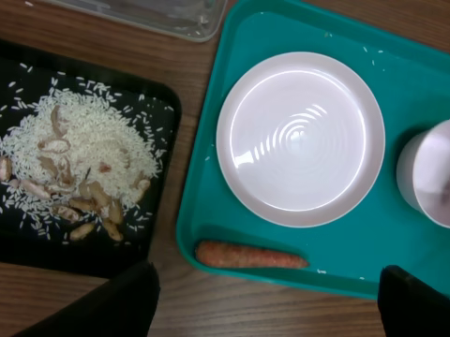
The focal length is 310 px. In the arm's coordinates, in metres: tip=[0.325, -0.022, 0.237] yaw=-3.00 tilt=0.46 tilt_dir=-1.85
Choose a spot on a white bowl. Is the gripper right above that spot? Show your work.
White bowl: pixel (449, 159)
Spot straight below the gripper: (224, 192)
Gap right in the picture ≈ 0.275 m
Gap up in the picture ≈ 0.039 m
Picture right, in the arm's axes = (cos(yaw), sin(yaw)) = (cos(-3.00), sin(-3.00)) = (-0.990, -0.141)
Picture up, in the arm's axes = (-sin(yaw), cos(yaw)) = (0.141, -0.990)
Move = gap right × picture right + gap up × picture up = 0.275 × (-0.990, -0.141) + 0.039 × (0.141, -0.990) = (-0.267, -0.077) m
Target = tip + move = (0.325, -0.022) + (-0.267, -0.077) = (0.058, -0.099) m
Distance to move = √((-0.267)² + (-0.077)²) = 0.278 m
Lined up (within 0.02 m)? 0.278 ≥ 0.02, so no
